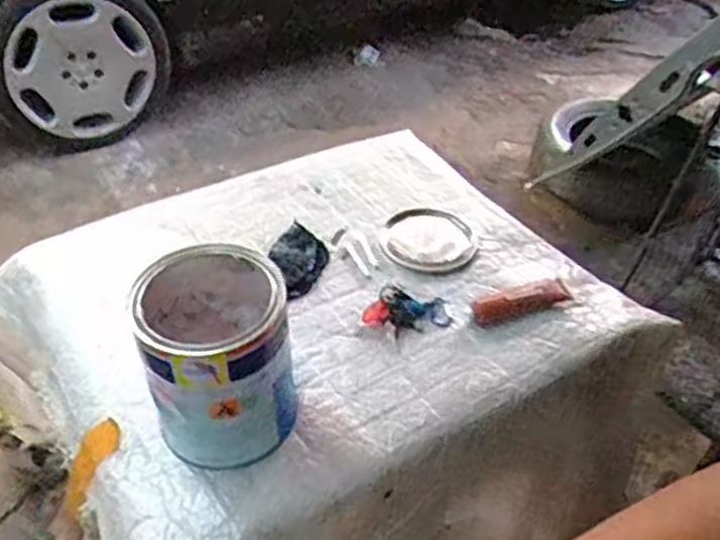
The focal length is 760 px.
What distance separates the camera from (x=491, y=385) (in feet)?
3.200

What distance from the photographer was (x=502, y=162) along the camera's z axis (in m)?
2.747

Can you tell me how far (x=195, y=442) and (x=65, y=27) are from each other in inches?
83.93

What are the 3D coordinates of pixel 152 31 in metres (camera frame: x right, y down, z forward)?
(-0.738, -0.849, 2.690)

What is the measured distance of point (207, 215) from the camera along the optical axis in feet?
3.966

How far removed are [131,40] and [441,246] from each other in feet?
6.297

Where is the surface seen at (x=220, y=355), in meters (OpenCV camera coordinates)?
(-0.138, 0.084, 0.746)

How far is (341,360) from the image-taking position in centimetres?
99.2

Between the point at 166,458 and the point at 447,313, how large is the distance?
425 mm

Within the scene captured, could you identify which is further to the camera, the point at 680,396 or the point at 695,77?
the point at 695,77

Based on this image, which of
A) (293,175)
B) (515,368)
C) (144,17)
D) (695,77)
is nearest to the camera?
(515,368)

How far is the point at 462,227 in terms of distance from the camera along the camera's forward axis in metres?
1.217

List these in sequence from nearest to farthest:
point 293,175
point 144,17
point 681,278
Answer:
point 293,175 → point 681,278 → point 144,17

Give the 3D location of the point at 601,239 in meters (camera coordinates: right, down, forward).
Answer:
(0.906, -0.115, 2.835)

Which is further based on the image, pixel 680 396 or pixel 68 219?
pixel 68 219

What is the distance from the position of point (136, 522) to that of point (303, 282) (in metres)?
0.399

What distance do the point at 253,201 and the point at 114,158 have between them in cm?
157.9

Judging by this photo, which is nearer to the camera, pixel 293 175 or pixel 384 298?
pixel 384 298

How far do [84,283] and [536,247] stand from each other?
2.285ft

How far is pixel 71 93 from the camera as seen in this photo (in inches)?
106.17

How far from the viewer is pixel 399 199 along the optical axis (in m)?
1.261

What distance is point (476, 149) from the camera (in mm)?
2845

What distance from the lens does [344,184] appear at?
1.292 metres
